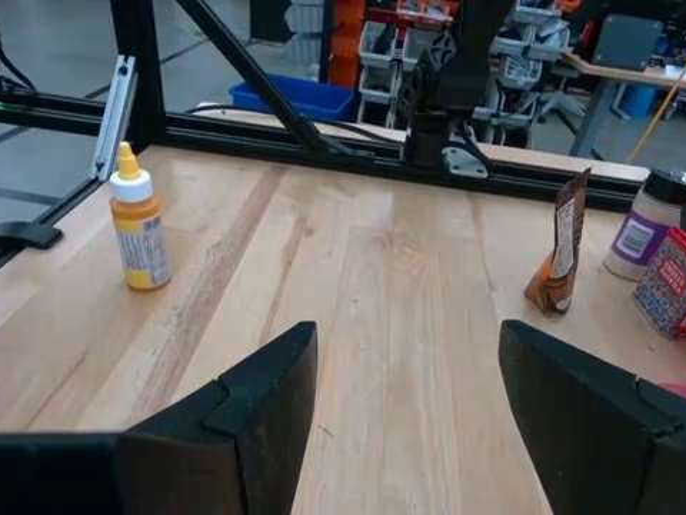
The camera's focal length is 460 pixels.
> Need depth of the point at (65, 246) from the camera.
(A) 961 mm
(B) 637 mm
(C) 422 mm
C
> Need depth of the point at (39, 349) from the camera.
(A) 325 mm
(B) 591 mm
A
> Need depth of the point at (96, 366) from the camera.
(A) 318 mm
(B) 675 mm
A
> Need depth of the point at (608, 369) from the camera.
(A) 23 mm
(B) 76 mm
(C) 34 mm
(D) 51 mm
B
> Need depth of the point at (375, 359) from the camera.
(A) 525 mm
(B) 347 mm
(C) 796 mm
B
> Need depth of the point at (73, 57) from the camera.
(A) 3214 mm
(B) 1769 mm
A
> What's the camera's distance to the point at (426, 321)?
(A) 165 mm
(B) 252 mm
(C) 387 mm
C
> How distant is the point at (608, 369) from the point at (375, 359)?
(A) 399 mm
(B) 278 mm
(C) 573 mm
B
